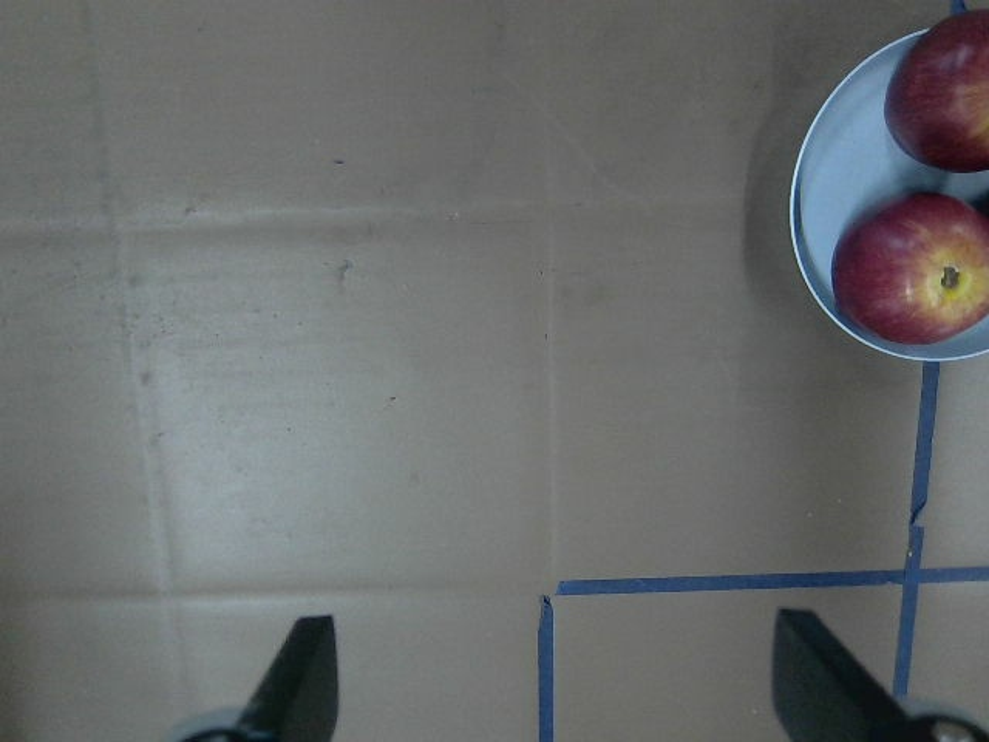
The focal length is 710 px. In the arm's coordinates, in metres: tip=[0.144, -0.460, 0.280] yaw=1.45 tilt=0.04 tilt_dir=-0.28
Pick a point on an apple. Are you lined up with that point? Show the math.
Apple: pixel (912, 262)
Going straight down, the gripper lands at: (522, 406)
Offset right in the image: about 0.193 m
Offset up in the image: about 0.084 m
Image right, in the arm's axes = (cos(yaw), sin(yaw)) = (cos(1.45), sin(1.45)) = (0.121, 0.993)
Image up, in the arm's axes = (-sin(yaw), cos(yaw)) = (-0.993, 0.121)
Move = offset right * image right + offset up * image up = 0.193 * (0.121, 0.993) + 0.084 * (-0.993, 0.121) = (-0.060, 0.202) m
New position = tip + move = (0.144, -0.460) + (-0.060, 0.202) = (0.084, -0.258) m
Distance to move = sqrt((-0.060)^2 + 0.202^2) = 0.211 m
Lined up (within 0.02 m)? 0.211 >= 0.02, so no
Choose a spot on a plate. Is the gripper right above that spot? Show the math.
Plate: pixel (853, 169)
Going straight down, the gripper lands at: (522, 406)
Offset right in the image: about 0.189 m
Offset up in the image: about 0.137 m
Image right, in the arm's axes = (cos(yaw), sin(yaw)) = (cos(1.45), sin(1.45)) = (0.121, 0.993)
Image up, in the arm's axes = (-sin(yaw), cos(yaw)) = (-0.993, 0.121)
Move = offset right * image right + offset up * image up = 0.189 * (0.121, 0.993) + 0.137 * (-0.993, 0.121) = (-0.113, 0.204) m
New position = tip + move = (0.144, -0.460) + (-0.113, 0.204) = (0.031, -0.256) m
Distance to move = sqrt((-0.113)^2 + 0.204^2) = 0.233 m
Lined up (within 0.02 m)? 0.233 >= 0.02, so no
